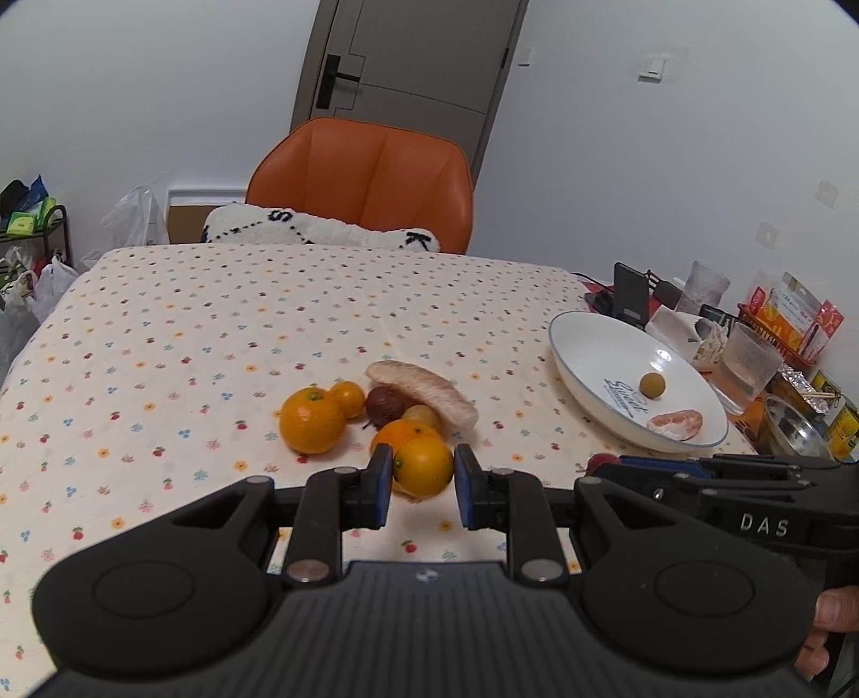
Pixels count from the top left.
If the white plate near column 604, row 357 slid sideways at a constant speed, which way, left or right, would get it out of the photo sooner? right
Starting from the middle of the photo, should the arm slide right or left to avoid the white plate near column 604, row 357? left
